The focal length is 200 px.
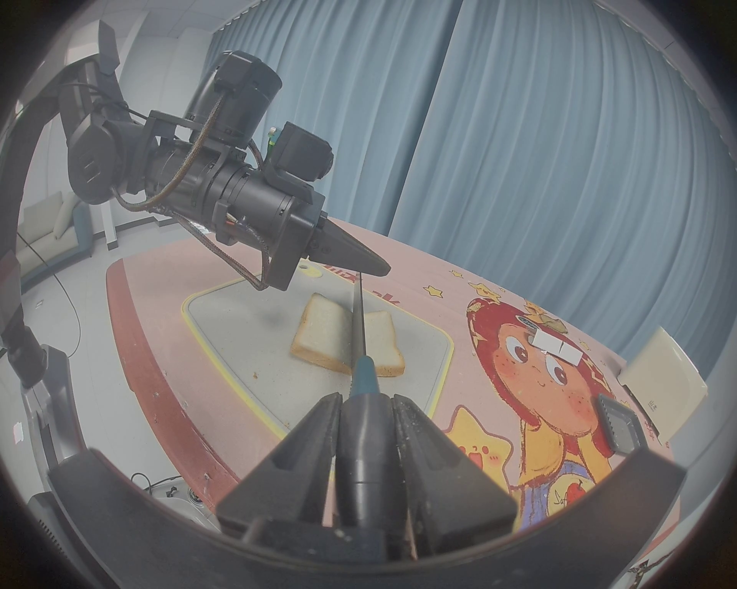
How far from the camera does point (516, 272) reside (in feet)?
2.79

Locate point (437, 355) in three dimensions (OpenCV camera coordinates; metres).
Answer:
(0.073, 0.066, 0.203)

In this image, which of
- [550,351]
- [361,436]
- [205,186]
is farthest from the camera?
[550,351]

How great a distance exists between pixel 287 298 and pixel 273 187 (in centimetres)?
13.3

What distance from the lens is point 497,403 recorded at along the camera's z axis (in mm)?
165

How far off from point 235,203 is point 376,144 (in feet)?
3.56

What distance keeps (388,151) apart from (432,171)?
0.25 m

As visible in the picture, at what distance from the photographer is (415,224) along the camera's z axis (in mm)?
999

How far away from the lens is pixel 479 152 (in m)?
0.75

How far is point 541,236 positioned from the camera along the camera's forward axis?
29.31 inches

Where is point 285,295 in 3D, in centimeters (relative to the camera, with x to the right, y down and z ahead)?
(-9.9, 0.1, 22.6)

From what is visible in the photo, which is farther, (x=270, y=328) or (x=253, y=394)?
(x=270, y=328)

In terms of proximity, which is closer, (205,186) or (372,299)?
(205,186)

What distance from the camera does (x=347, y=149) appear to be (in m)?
1.00

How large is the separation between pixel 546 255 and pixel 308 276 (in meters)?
1.07

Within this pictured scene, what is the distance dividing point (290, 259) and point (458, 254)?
1.02 meters

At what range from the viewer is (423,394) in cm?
15.8

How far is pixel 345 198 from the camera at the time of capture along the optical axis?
3.657 ft

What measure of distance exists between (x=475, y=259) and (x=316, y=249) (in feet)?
3.22

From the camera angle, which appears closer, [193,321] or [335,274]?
[193,321]

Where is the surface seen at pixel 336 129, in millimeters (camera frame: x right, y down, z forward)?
(-195, -991, 975)

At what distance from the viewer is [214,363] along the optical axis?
129 mm

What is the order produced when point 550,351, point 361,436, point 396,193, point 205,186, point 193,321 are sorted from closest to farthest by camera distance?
point 361,436 → point 205,186 → point 193,321 → point 550,351 → point 396,193
